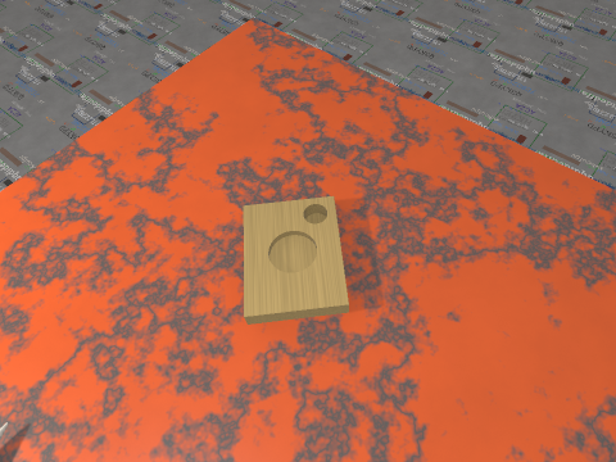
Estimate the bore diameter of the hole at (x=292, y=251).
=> 1.5 in.
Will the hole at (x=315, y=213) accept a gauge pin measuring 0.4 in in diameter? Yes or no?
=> Yes.
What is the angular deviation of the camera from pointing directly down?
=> 33 deg.
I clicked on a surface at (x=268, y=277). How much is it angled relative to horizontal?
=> 0 deg.
